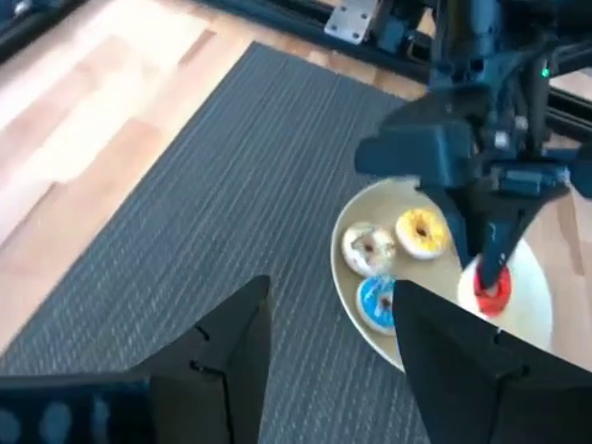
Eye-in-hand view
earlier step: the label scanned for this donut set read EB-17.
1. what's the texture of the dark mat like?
it has a fine ribbed texture with thin lines.
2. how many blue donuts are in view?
there is one blue donut.
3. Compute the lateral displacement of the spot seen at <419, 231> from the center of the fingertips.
Right: 103 mm.
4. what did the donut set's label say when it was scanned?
the label read EB-17.
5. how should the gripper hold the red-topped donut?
gently, by its sides
